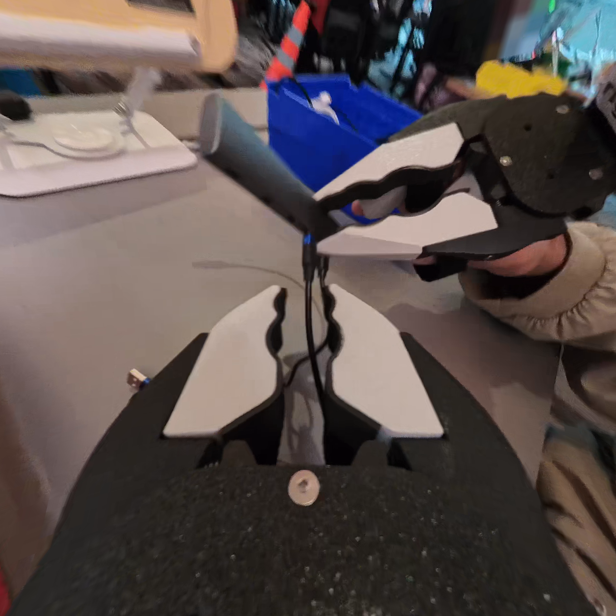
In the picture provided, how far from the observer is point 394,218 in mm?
146

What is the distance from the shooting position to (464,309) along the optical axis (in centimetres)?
32.6

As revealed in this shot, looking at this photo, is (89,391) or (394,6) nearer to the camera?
(89,391)

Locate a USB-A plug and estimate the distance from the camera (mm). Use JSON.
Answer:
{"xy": [136, 378], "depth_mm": 187}

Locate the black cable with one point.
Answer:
(310, 326)

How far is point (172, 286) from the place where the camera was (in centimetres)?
24.8

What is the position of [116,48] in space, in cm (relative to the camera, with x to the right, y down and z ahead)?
(-16.5, -22.3, 22.2)

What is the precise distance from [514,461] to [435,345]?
0.243 m

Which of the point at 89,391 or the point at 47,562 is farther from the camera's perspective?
the point at 89,391

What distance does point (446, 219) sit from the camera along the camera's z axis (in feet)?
0.465

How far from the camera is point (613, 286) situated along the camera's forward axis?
7.79 inches

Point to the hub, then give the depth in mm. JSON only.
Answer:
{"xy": [253, 160], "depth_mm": 95}

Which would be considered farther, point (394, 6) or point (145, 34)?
point (394, 6)

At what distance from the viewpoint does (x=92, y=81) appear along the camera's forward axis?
1838 millimetres

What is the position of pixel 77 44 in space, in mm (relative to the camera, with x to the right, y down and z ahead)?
(-183, -210, 205)

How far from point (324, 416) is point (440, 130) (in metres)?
0.206

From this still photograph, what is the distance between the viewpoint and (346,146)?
1.060 feet

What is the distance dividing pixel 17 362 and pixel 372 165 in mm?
274

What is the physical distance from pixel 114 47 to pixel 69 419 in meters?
0.302

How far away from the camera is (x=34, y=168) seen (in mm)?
288

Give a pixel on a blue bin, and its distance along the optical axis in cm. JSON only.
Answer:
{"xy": [316, 133], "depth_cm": 33.8}
